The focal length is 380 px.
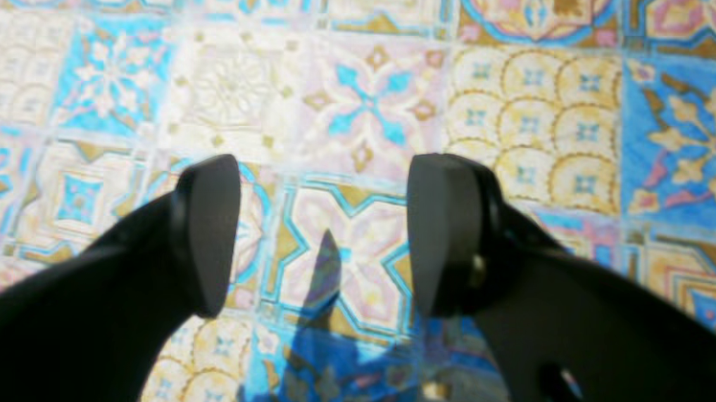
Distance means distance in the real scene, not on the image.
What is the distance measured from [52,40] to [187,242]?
0.301 metres

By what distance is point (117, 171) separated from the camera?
0.784ft

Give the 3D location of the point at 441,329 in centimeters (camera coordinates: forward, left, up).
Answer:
(19.8, -4.3, -6.6)

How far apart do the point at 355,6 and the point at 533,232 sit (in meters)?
0.213

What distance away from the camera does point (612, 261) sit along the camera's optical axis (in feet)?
0.641

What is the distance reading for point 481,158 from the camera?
214 mm

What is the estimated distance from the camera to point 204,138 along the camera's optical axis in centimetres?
23.6

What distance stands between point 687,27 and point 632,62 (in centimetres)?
3.5

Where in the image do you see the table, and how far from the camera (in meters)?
(372, 86), 0.231 meters

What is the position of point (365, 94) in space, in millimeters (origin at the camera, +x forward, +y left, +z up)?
(230, -4, 64)

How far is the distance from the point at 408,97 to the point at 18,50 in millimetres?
295

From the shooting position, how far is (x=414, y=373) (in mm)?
195

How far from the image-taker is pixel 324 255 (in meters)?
0.213

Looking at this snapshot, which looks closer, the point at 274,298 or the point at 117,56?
the point at 274,298

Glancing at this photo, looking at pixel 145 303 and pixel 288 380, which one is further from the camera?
pixel 288 380

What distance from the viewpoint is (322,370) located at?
0.657 ft

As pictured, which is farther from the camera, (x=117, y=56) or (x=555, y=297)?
(x=117, y=56)

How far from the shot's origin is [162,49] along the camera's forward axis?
25.5 cm
